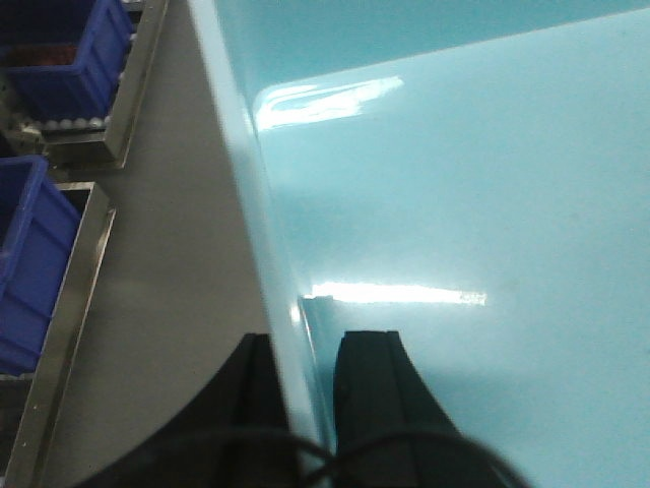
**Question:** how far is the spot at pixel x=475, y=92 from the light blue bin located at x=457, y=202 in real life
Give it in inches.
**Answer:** approx. 1.8 inches

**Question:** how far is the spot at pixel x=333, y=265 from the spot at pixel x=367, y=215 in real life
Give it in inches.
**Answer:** approx. 1.0 inches

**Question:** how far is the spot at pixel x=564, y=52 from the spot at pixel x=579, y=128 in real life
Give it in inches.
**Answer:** approx. 1.3 inches

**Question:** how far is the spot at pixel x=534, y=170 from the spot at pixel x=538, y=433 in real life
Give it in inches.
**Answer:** approx. 3.7 inches

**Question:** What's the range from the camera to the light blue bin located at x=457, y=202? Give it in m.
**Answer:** approx. 0.195 meters

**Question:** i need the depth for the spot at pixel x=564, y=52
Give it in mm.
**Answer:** approx. 205 millimeters

